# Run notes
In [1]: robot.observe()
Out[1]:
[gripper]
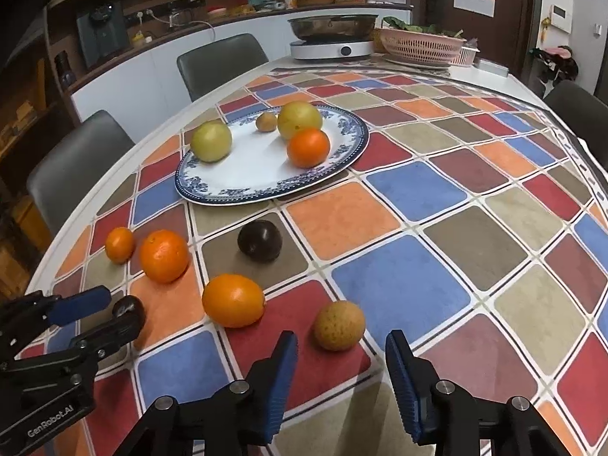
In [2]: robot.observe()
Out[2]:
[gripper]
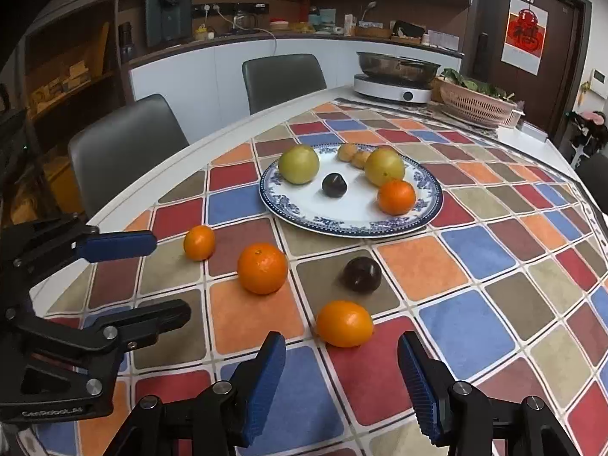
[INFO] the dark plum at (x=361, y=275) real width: 3.1 centimeters
